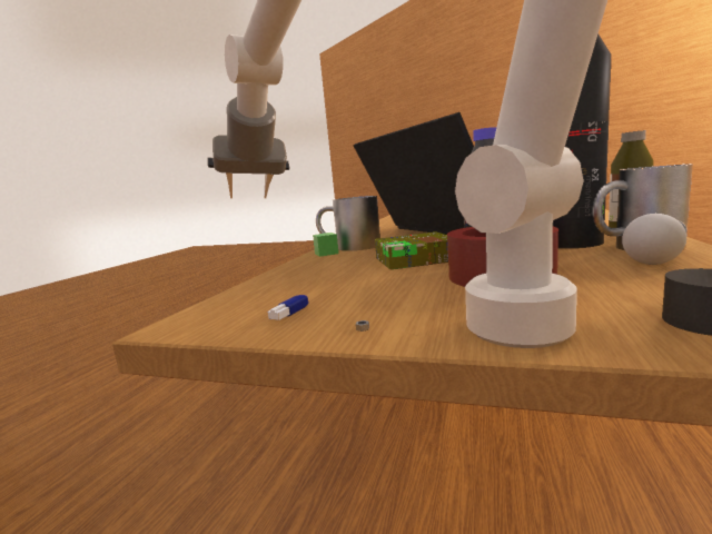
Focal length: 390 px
How far back from the lens is the mug located at (354, 221)? 63.9 cm
Need the closer of the plug located at (288, 307) and the block located at (325, 244) to the camera. the plug
camera to the surface at (381, 168) distance pls 77.5 cm
Which is farther out, the surface at (269, 51) or the surface at (695, 481)? the surface at (695, 481)
i need the depth for the box located at (412, 250) 48.6 cm
Compare the depth of the surface at (280, 150) and the surface at (586, 203); which is closer to the camera? the surface at (586, 203)
For this image, is the surface at (630, 196) less than 76 cm away from the camera? Return a boolean. true
If you stretched a string from the block located at (325, 244) straight to the mug located at (354, 221), how long would it be? 6.1 cm
